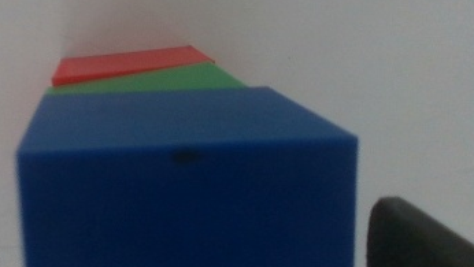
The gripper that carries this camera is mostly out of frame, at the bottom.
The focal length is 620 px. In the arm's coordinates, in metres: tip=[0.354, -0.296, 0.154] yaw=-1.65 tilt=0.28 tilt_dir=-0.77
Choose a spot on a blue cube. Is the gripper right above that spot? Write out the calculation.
Blue cube: pixel (186, 185)
Going straight down, the gripper lands at: (185, 253)
Offset right in the image ≈ 0.001 m
Offset up in the image ≈ 0.013 m
Image right, in the arm's axes = (cos(yaw), sin(yaw)) = (cos(-1.65), sin(-1.65)) = (-0.079, -0.997)
Image up, in the arm's axes = (-sin(yaw), cos(yaw)) = (0.997, -0.079)
Move = offset right * image right + offset up * image up = 0.001 * (-0.079, -0.997) + 0.013 * (0.997, -0.079) = (0.013, -0.002) m
New position = tip + move = (0.354, -0.296) + (0.013, -0.002) = (0.367, -0.298) m
Length of the move = sqrt(0.013^2 + (-0.002)^2) = 0.013 m
Lined up (within 0.02 m)? 0.013 < 0.02, so yes
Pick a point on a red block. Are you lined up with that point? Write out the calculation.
Red block: pixel (80, 69)
Going straight down, the gripper lands at: (185, 253)
Offset right in the image ≈ -0.015 m
Offset up in the image ≈ 0.026 m
Image right, in the arm's axes = (cos(yaw), sin(yaw)) = (cos(-1.65), sin(-1.65)) = (-0.079, -0.997)
Image up, in the arm's axes = (-sin(yaw), cos(yaw)) = (0.997, -0.079)
Move = offset right * image right + offset up * image up = -0.015 * (-0.079, -0.997) + 0.026 * (0.997, -0.079) = (0.027, 0.013) m
New position = tip + move = (0.354, -0.296) + (0.027, 0.013) = (0.381, -0.283) m
Length of the move = sqrt(0.027^2 + 0.013^2) = 0.030 m
Lined up (within 0.02 m)? 0.030 >= 0.02, so no
